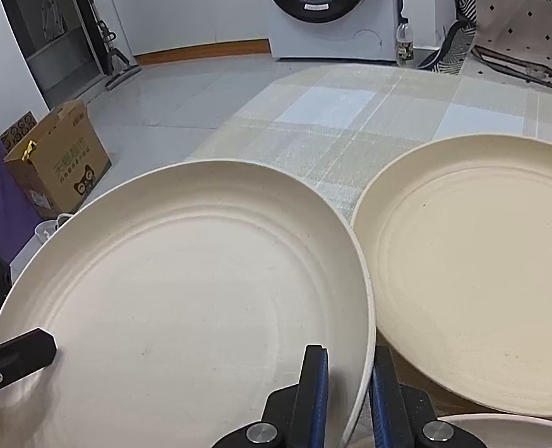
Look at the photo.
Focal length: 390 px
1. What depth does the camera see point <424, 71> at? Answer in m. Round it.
0.38 meters.
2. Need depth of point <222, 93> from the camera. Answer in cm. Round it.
166 centimeters.
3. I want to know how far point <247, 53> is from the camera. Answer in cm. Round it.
195 centimeters.
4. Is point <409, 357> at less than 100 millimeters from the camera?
No.
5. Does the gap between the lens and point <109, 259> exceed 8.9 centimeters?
Yes.
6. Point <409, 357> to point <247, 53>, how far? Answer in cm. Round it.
206 centimeters.
